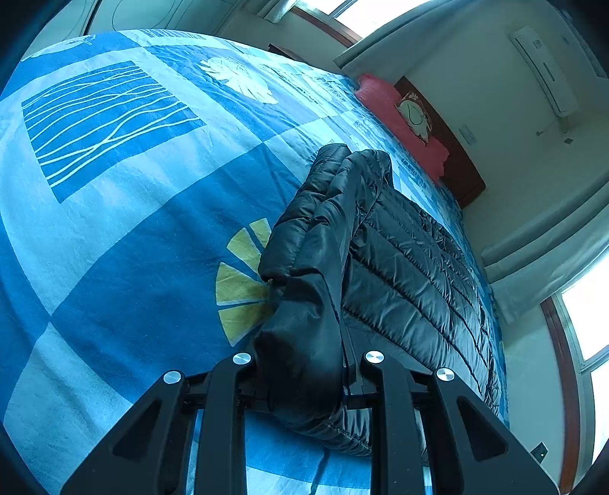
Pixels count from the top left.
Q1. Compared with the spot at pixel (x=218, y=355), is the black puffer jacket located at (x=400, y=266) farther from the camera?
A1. Yes.

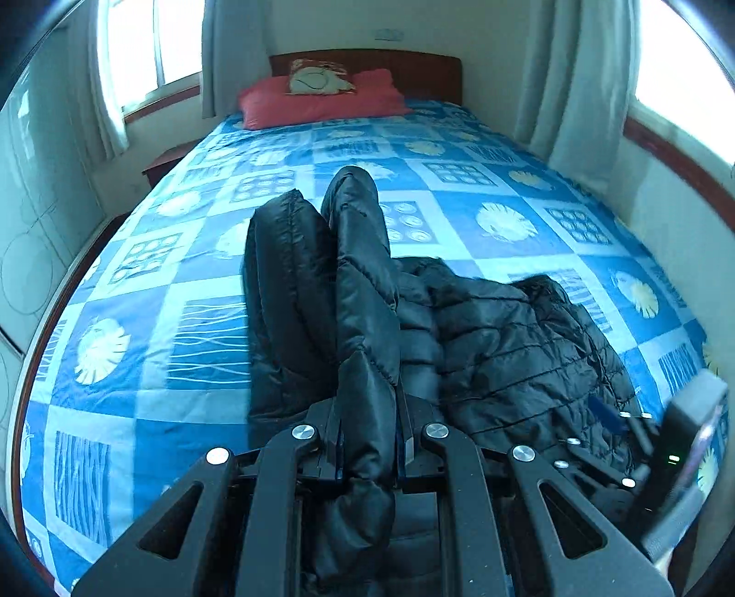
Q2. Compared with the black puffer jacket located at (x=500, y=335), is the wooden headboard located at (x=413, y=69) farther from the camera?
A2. Yes.

